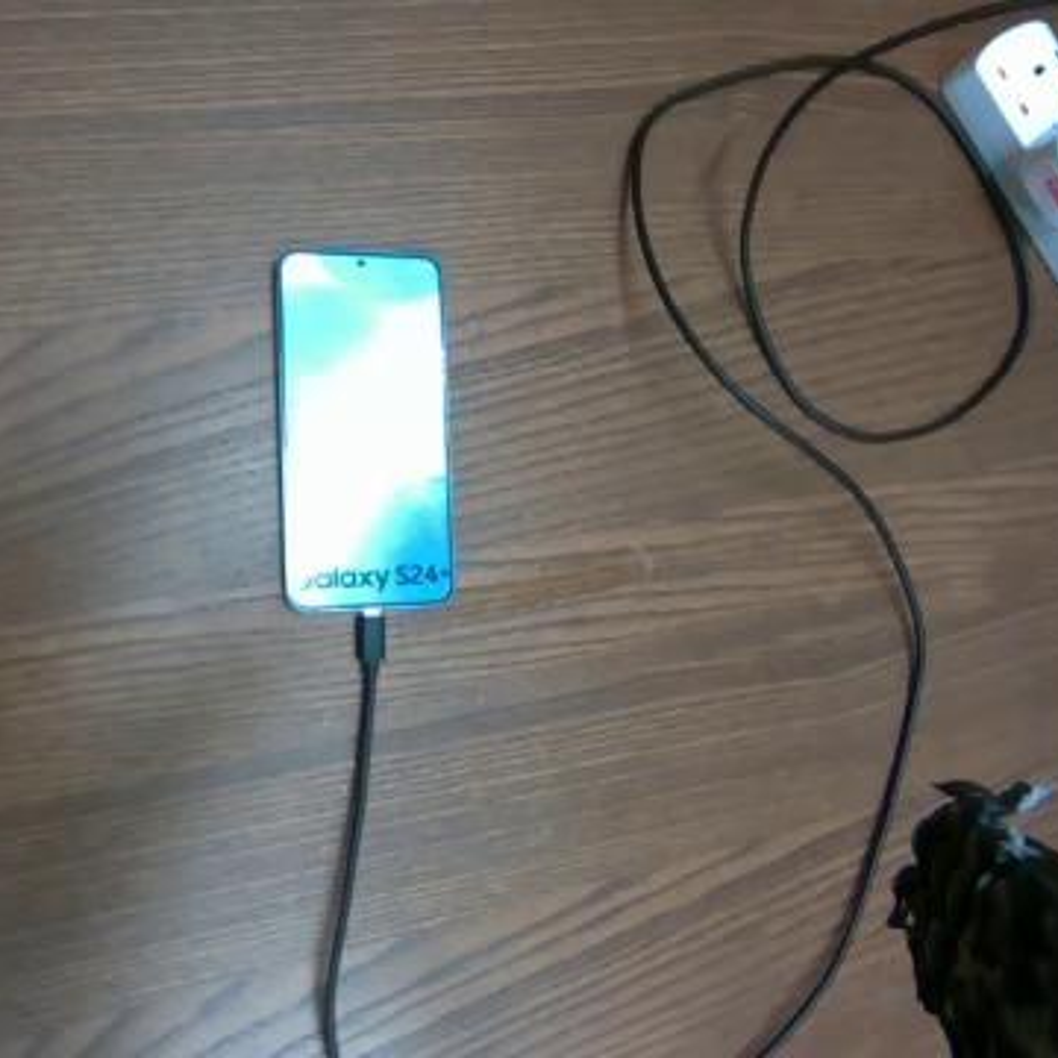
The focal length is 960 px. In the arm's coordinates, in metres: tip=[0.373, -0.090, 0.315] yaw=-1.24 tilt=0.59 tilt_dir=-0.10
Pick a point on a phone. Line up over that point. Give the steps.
Phone: at (357, 298)
Going straight down, the gripper lands at: (186, 661)
Offset right in the picture ≈ 0.069 m
Offset up in the picture ≈ 0.160 m
Picture right, in the arm's axes = (cos(yaw), sin(yaw)) = (cos(-1.24), sin(-1.24)) = (0.325, -0.946)
Picture up, in the arm's axes = (-sin(yaw), cos(yaw)) = (0.946, 0.325)
Move = offset right × picture right + offset up × picture up = 0.069 × (0.325, -0.946) + 0.160 × (0.946, 0.325) = (0.174, -0.013) m
Target = tip + move = (0.373, -0.090) + (0.174, -0.013) = (0.547, -0.103) m
Distance to move = √(0.174² + (-0.013)²) = 0.174 m
Lined up before moving (within 0.02 m)? 0.174 ≥ 0.02, so no
